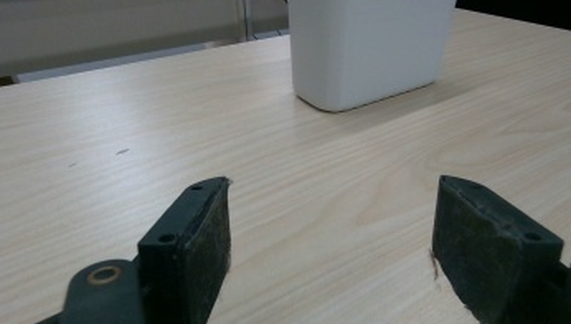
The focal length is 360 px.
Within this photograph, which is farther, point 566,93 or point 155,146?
point 566,93

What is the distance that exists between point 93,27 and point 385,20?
54.16 inches

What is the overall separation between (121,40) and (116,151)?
133.6cm

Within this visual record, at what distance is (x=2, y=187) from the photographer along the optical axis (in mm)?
229

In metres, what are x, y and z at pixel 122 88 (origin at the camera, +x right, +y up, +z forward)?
(-0.159, 0.072, 0.362)

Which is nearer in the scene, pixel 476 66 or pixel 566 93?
pixel 566 93

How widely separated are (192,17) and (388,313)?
1554 mm

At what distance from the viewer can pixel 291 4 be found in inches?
11.40

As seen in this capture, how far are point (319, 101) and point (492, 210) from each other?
23.5 centimetres

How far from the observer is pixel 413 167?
238 mm

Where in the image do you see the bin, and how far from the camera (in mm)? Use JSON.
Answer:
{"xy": [372, 35], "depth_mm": 275}

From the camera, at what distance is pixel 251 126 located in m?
0.29

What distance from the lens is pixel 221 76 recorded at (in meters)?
0.39

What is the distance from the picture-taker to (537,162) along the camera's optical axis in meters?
0.24

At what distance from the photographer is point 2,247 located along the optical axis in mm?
186

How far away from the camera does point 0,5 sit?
119.5 cm

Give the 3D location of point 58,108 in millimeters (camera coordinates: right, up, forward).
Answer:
(-197, 46, 323)

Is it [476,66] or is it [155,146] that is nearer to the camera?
[155,146]
